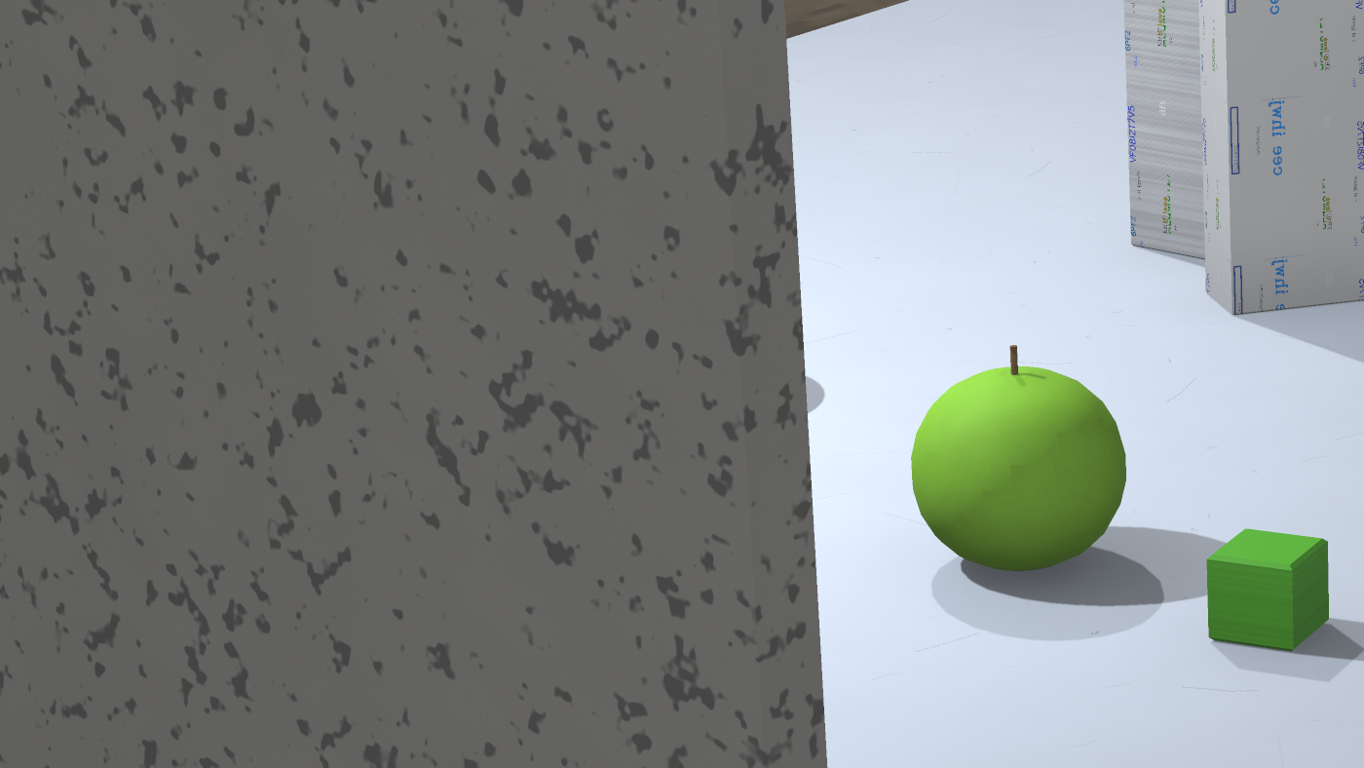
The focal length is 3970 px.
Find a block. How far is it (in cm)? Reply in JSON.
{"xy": [1268, 589], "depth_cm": 130.2}
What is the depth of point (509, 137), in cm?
82.4
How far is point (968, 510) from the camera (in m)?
1.365
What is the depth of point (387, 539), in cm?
88.3
